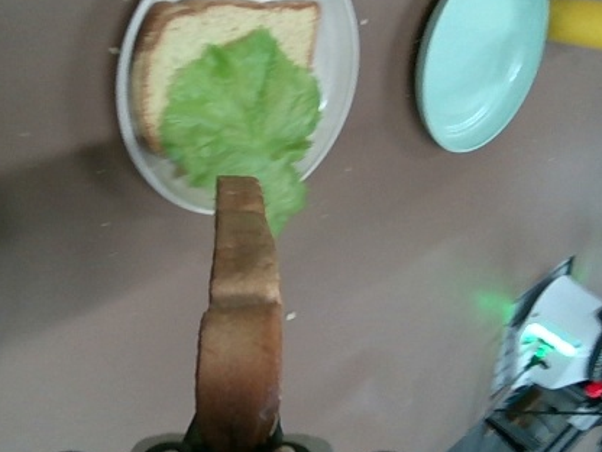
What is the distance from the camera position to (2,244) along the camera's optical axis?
34.7 centimetres

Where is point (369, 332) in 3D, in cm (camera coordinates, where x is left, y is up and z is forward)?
(-8.1, -12.6, 68.1)

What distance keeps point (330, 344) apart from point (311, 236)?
154 mm

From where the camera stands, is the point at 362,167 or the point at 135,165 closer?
the point at 135,165

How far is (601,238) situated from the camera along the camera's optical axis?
1.116 meters

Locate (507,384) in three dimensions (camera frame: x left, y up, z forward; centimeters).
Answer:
(-38.6, -29.6, 108.3)

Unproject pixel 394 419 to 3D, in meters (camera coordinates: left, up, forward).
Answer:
(-0.133, -0.276, 0.821)

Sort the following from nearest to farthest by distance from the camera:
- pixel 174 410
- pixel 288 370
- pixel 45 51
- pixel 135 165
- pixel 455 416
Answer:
pixel 45 51 < pixel 135 165 < pixel 174 410 < pixel 288 370 < pixel 455 416

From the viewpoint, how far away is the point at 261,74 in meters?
0.385

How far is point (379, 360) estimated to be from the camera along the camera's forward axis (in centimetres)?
72.3

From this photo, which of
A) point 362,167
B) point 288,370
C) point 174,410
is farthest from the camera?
point 288,370

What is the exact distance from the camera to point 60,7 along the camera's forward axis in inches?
12.33

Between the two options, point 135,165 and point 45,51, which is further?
point 135,165

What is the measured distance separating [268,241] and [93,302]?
285 millimetres

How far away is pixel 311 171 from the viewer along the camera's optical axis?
0.474m

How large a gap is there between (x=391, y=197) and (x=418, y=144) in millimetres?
63

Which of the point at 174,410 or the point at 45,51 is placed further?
the point at 174,410

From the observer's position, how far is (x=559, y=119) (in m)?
0.787

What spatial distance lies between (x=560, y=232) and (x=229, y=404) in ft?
3.106

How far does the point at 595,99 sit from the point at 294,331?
593mm

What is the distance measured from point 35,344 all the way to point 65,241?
8.0 centimetres

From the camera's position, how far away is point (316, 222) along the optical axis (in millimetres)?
537

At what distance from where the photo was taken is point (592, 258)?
112.4 cm
